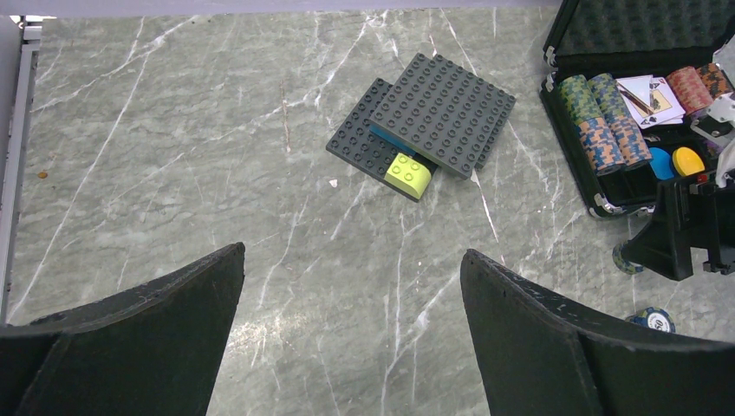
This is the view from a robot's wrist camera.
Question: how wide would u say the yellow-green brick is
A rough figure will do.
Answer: About 0.05 meters

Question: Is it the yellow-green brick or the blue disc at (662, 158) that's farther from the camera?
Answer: The blue disc

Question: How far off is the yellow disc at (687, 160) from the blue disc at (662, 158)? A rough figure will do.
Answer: About 0.03 meters

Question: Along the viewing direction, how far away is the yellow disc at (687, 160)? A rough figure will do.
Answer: About 0.50 meters

